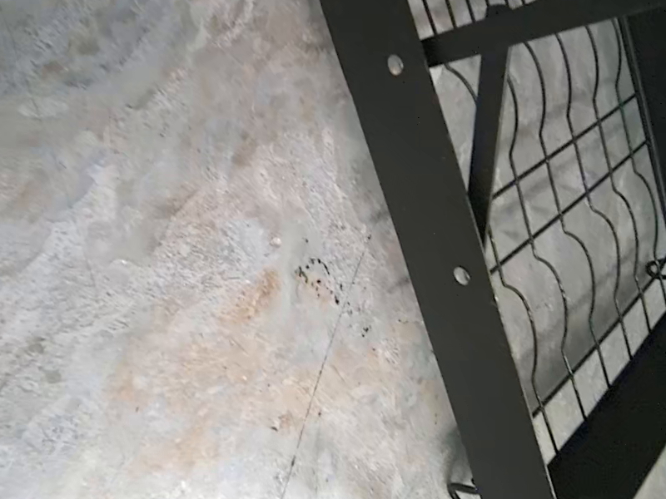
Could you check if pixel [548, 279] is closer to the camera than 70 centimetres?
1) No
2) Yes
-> 2
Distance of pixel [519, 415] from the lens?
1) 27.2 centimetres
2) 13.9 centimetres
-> 1
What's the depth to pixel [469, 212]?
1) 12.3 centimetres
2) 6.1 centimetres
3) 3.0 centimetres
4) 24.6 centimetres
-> 4
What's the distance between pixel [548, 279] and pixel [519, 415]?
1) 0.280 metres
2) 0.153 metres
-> 2
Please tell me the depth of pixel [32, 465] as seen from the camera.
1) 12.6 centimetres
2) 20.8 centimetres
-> 2
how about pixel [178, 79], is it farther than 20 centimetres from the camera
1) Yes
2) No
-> 1
